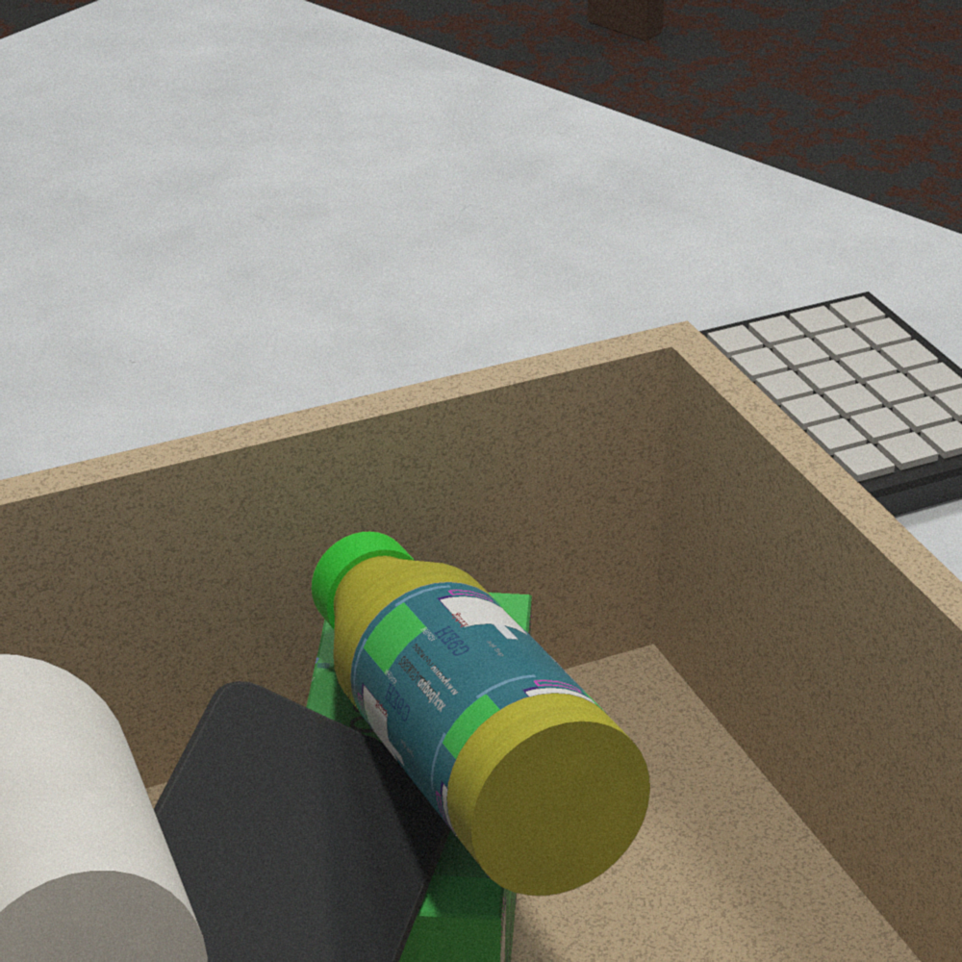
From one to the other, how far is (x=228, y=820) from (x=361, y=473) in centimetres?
15.2

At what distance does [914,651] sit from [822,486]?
0.190 ft

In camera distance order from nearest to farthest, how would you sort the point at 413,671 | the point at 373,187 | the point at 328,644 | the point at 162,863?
the point at 162,863, the point at 413,671, the point at 328,644, the point at 373,187

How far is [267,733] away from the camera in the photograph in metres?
0.62

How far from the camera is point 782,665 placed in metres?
0.73

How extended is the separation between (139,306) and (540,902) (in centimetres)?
39.0

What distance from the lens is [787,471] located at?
699mm

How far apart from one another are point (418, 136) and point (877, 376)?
0.30 meters

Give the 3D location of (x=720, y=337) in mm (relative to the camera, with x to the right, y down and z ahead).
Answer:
(95, -57, 957)

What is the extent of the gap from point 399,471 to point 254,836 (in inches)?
6.35

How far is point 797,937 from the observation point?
0.70m

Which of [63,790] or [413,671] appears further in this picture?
[413,671]

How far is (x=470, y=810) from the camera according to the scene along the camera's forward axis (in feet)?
1.84

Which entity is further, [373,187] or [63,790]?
[373,187]

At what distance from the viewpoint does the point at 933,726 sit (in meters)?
0.66

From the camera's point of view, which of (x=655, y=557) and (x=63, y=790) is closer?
(x=63, y=790)

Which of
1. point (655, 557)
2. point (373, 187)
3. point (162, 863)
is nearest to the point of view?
point (162, 863)

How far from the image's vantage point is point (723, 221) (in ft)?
3.52

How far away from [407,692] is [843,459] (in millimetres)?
328

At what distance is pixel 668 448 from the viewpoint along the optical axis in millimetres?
769

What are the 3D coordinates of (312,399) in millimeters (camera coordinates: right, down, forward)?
(-66, -32, 948)

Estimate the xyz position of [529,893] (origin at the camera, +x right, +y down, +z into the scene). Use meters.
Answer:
(0.012, 0.099, 0.576)

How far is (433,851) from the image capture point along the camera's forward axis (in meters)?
0.61
